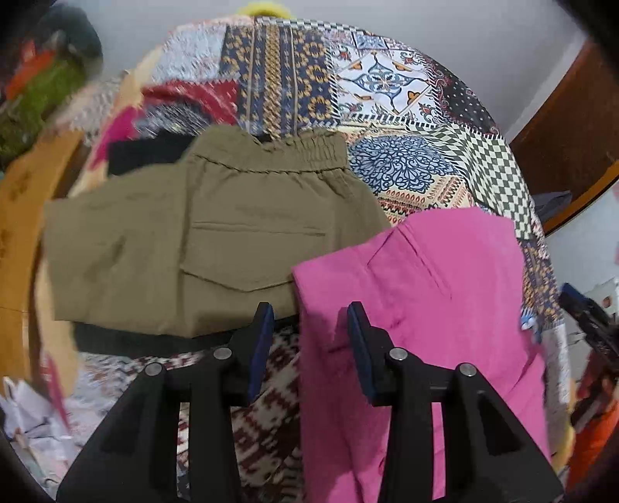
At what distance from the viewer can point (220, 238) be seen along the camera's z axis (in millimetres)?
186

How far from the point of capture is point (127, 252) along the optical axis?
6.47 inches

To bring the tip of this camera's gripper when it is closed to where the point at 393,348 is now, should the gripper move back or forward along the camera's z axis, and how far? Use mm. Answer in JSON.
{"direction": "back", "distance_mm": 51}

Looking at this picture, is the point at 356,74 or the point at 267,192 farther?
the point at 356,74

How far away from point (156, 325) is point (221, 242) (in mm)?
89

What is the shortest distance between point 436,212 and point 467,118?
356 mm

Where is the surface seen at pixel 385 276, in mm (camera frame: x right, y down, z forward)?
(44, 17, 137)

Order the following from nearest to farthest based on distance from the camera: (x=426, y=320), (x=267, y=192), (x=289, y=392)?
(x=426, y=320) → (x=289, y=392) → (x=267, y=192)

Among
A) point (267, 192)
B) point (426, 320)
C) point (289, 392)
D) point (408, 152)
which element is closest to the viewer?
point (426, 320)

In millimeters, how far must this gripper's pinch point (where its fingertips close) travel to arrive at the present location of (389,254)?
59

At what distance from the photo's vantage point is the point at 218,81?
0.270 metres

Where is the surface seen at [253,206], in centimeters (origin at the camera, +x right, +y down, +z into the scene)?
(-5.0, -3.7, 20.0)

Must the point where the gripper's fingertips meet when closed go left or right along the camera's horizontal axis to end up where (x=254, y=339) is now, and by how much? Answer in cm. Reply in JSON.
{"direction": "left", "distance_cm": 2.2}

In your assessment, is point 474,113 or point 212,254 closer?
point 212,254

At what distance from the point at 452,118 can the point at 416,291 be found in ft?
1.269

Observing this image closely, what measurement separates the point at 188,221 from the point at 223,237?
0.038 metres

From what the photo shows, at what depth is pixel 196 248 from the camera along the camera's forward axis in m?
0.181

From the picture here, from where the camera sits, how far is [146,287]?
0.160m

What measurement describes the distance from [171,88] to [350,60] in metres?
0.316

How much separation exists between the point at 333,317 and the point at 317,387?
0.138 ft

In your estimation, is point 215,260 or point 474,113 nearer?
point 215,260

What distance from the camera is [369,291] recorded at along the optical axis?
0.443 feet

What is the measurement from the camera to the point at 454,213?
0.154 meters

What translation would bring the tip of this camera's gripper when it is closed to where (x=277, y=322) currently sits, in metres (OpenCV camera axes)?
(-0.025, 0.021, 0.045)

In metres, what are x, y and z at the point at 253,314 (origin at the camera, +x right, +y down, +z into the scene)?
(-0.043, 0.049, 0.171)

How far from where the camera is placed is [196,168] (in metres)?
0.203

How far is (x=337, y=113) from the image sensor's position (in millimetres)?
321
